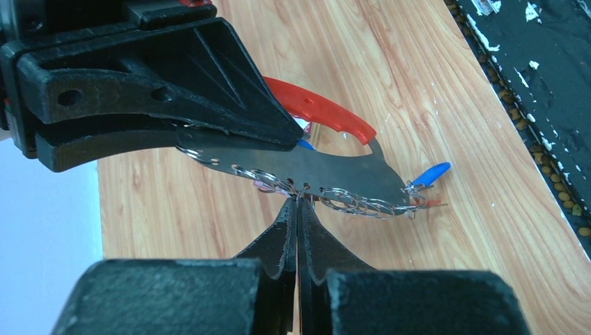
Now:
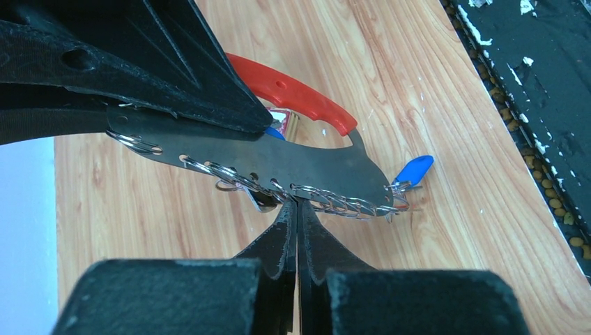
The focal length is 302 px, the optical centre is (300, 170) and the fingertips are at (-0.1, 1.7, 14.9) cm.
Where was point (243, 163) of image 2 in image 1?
[281, 170]
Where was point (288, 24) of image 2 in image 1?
[308, 37]
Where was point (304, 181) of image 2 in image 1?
[331, 185]
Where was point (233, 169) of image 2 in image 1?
[273, 175]
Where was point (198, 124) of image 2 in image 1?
[243, 139]
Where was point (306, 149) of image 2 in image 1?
[333, 157]
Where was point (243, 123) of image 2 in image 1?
[280, 137]
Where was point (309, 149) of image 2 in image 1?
[335, 157]
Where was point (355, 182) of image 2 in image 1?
[375, 185]
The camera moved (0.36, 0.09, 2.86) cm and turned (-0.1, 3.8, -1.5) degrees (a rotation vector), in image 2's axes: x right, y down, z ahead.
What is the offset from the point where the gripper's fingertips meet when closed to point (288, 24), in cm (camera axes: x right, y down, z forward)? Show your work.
Match in image 1: (308, 37)
Lens distortion: small
Corrected for the turn = (308, 37) rotated by (0.1, -3.8, 1.5) degrees = (291, 36)
Shift in y = 36 - 24 = 12 px
Pixels from centre = 36 - 170 = -134 px
Depth = (focal length * move down - pixels from centre * move ahead) / shift = (302 * 0.09 - (-134) * 2.86) / 12 = (27.18 - (-383.24)) / 12 = 410.42 / 12 = 34.2 cm
Right of the camera ~ -1.5 cm
Down from the camera ~ -16.6 cm
Offset = (right, down, depth) - fingertips = (-1.5, -16.6, 34.2) - (-0.1, 1.7, 14.9) = (-1.4, -18.3, 19.3) cm
Is that point where the fingertips would close? no
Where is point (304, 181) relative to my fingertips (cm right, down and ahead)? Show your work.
Match in image 1: (331, 185)
Lens distortion: small
Corrected for the turn = (331, 185) rotated by (0.1, -3.8, 1.5) degrees = (310, 185)
Shift in x = 310 - 304 = 6 px, too small to triangulate
Estimated depth ~ 14.8 cm
Right of the camera = (x - centre x) * depth / focal length = (304 - 300) * 14.8 / 302 = 0.2 cm
Down from the camera = (y - centre y) * depth / focal length = (181 - 170) * 14.8 / 302 = 0.5 cm
Offset = (right, down, depth) - fingertips = (0.2, 0.5, 14.8) - (-0.1, 1.7, 14.9) = (0.3, -1.2, -0.1) cm
Is that point where the fingertips would close? maybe
